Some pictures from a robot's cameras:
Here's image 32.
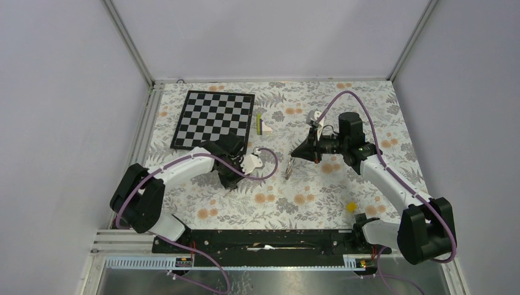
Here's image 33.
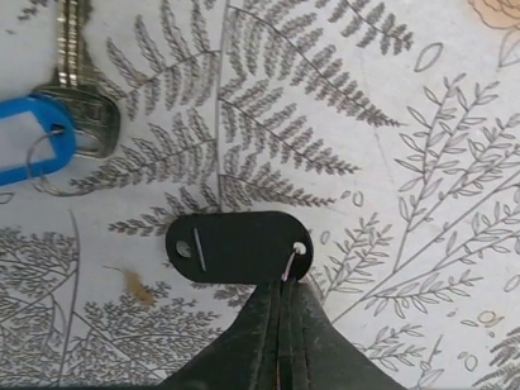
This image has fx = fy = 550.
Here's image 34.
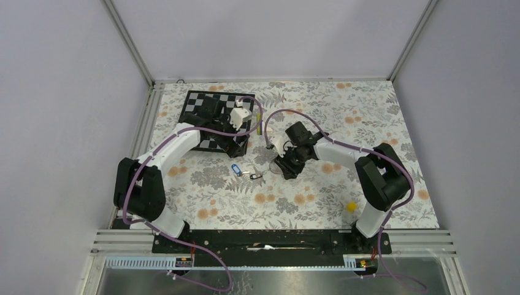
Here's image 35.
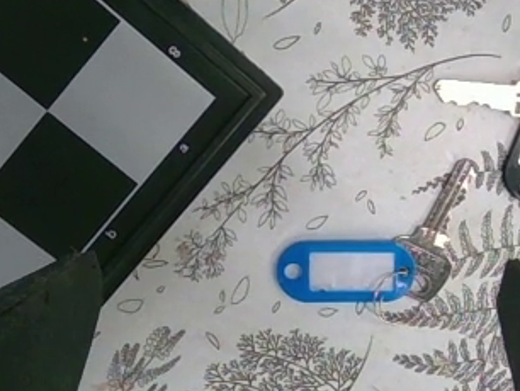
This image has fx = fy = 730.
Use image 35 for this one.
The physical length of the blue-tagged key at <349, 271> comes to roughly 4.9 cm.
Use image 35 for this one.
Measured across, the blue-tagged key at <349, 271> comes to 2.3 cm.
